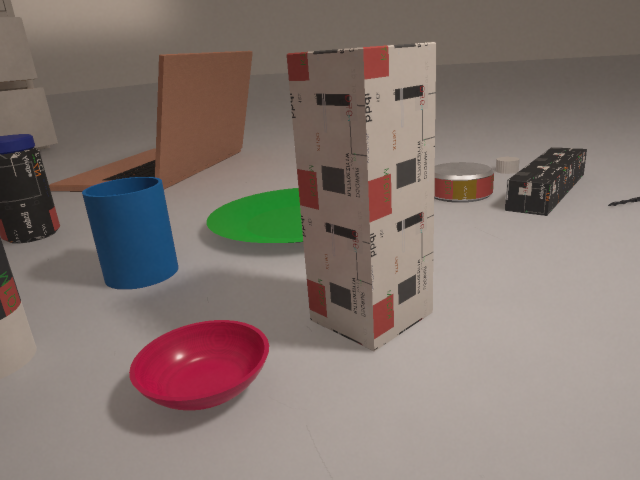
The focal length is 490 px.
The distance from the camera to the mug at (131, 232) comes out to 43 cm.
Comparing the bowl at (200, 364) with the can at (463, 182), the nearer to the camera is the bowl.
The 3D distance between the bowl at (200, 364) and the box at (366, 185) comes to 16 cm.
